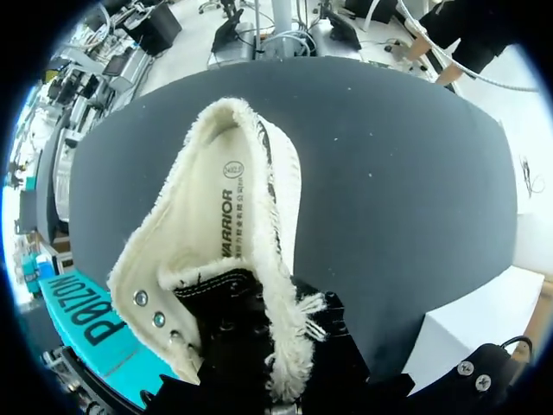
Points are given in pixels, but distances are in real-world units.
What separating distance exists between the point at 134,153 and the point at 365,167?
12.42 inches

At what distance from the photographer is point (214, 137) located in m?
0.11

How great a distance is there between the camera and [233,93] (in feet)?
0.61

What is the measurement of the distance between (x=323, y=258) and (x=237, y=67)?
267mm

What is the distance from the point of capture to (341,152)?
178 millimetres

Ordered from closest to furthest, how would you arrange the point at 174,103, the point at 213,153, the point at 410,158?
1. the point at 213,153
2. the point at 410,158
3. the point at 174,103

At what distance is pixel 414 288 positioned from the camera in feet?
0.56

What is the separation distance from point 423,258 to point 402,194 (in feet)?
0.28

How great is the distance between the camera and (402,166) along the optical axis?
6.80 inches

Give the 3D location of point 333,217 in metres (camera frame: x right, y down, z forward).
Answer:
(0.053, 0.005, 0.179)

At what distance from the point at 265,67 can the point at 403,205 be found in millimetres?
241

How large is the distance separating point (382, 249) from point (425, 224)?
0.228ft

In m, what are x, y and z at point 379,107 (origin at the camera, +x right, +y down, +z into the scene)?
(0.121, -0.129, 0.174)

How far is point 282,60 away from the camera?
0.18 metres

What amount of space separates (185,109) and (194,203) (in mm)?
173

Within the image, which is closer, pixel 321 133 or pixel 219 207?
pixel 219 207

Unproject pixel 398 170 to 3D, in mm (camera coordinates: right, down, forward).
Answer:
(134, -47, 173)

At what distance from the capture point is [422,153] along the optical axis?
170mm

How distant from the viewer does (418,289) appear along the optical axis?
0.562 feet

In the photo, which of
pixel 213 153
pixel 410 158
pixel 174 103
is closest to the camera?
pixel 213 153

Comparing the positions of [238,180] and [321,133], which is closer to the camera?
[238,180]

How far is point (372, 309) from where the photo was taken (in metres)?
0.18

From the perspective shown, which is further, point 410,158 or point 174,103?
point 174,103
